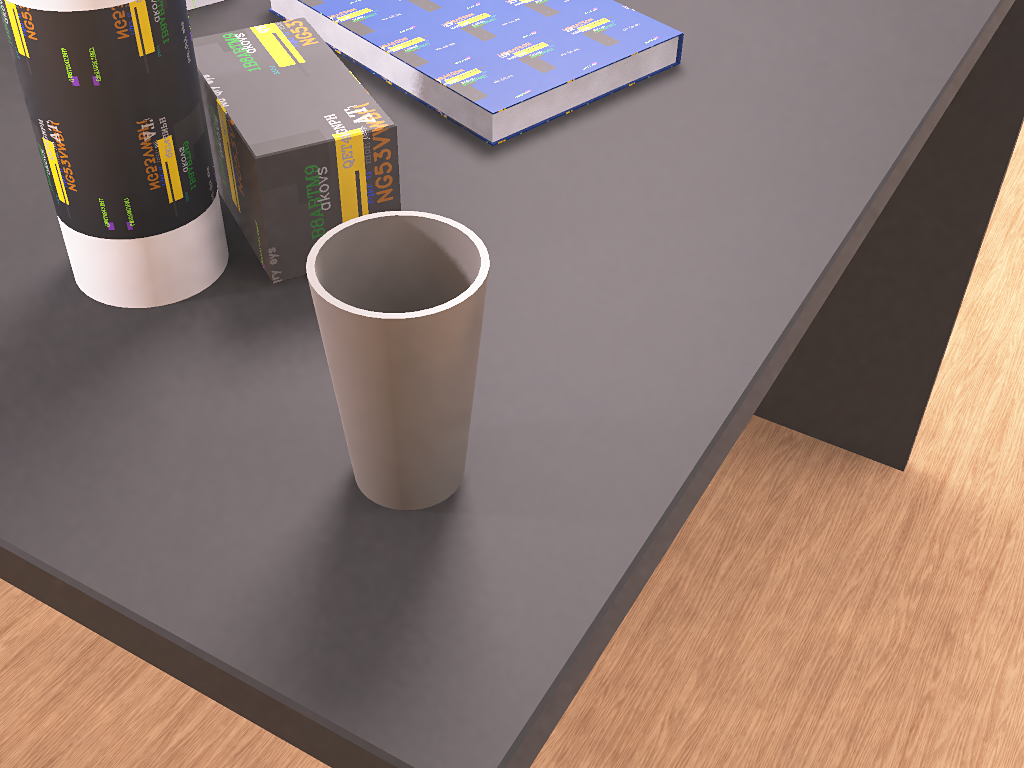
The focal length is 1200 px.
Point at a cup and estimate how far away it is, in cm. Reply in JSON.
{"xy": [402, 356], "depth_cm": 41.7}
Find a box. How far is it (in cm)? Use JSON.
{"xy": [293, 140], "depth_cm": 55.6}
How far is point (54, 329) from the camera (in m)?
0.563
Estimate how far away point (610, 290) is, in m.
0.594
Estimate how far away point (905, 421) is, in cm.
162.0
